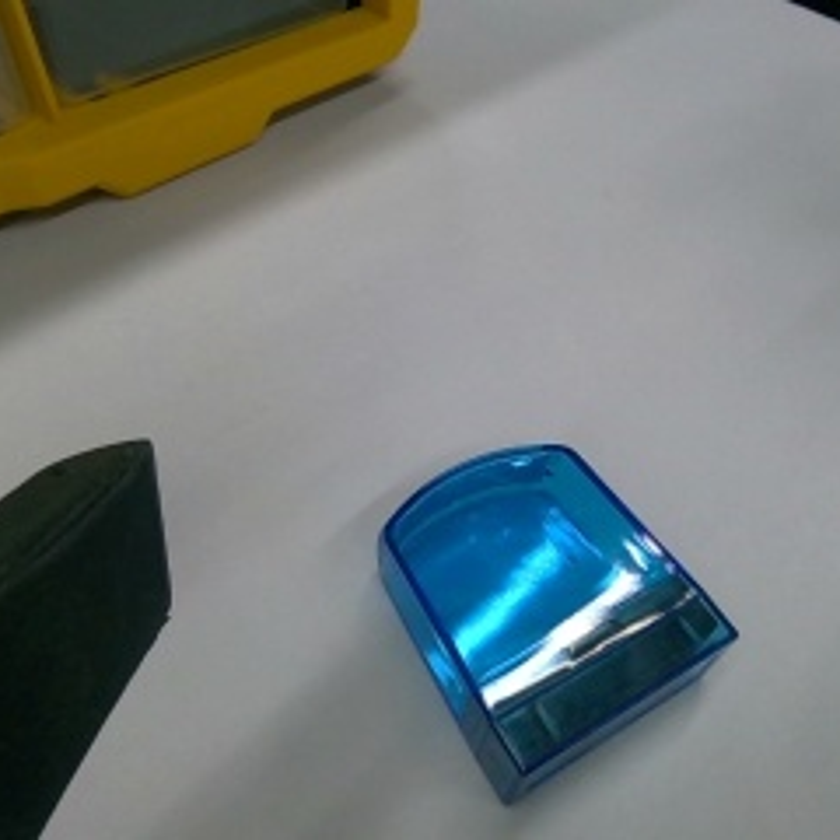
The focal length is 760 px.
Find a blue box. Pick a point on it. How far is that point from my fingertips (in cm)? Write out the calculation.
Where the fingertips would meet: pixel (509, 470), depth ≈ 11.4 cm
Blue box: pixel (565, 624), depth ≈ 13.8 cm
Forward = object depth - fingertip depth = 13.8 - 11.4 = 2.4 cm
Right of the fingertips ≈ 1.2 cm
Down from the fingertips ≈ 3.0 cm
Straight-line distance = sqrt(forward^2 + right^2 + down^2) = sqrt(2.4^2 + 1.2^2 + 3.0^2) = 4.0 cm
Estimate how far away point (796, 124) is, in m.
0.303
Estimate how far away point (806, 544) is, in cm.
17.9
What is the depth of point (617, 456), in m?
0.189
